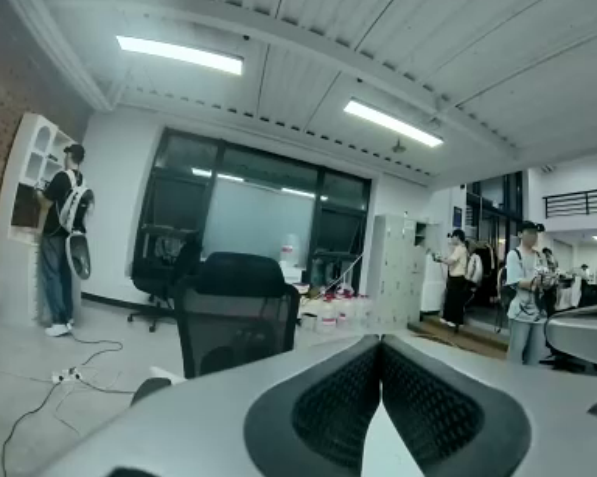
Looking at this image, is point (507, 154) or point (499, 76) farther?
point (507, 154)

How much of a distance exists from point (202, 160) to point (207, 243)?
1265 millimetres

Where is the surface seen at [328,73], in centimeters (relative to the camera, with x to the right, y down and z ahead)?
(21.5, -169.4, 212.4)

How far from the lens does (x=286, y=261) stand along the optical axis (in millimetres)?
3307

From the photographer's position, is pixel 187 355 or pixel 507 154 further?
pixel 507 154

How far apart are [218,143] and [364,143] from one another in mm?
2348

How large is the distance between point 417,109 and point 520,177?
4.744 m

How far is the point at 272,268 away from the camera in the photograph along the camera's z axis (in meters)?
1.037

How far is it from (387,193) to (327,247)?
1.462 meters

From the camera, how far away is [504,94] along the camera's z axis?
147.3cm

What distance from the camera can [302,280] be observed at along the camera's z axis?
386.2 cm

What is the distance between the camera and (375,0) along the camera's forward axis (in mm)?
1163

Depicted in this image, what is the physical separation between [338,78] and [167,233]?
3123mm

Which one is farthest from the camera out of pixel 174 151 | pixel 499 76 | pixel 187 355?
pixel 174 151

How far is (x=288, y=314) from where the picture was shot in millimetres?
1041

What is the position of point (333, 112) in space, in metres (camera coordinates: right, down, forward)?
(0.381, -1.643, 2.835)

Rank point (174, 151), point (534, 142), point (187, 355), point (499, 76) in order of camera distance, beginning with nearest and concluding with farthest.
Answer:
point (187, 355) < point (499, 76) < point (534, 142) < point (174, 151)

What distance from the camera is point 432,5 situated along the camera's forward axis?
1.013 m

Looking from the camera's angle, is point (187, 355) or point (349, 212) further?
point (349, 212)

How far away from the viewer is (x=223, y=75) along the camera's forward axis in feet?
8.283

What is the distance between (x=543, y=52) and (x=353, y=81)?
1.837 metres

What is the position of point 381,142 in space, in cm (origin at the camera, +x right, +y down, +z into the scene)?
(121.6, -150.0, 328.8)

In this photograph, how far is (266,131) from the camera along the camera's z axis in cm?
346.0
